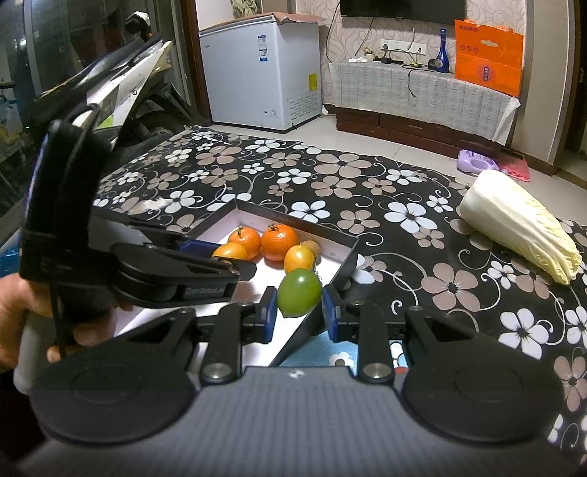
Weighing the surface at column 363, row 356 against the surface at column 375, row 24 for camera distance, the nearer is the surface at column 363, row 356.
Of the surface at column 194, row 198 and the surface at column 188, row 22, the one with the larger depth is the surface at column 188, row 22.
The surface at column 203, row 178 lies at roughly 1.6 feet from the camera.
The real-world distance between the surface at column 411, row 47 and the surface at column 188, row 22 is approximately 5.8 feet.
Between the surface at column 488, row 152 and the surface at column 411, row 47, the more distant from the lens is the surface at column 411, row 47.
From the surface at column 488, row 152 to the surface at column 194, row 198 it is 5.4 feet.
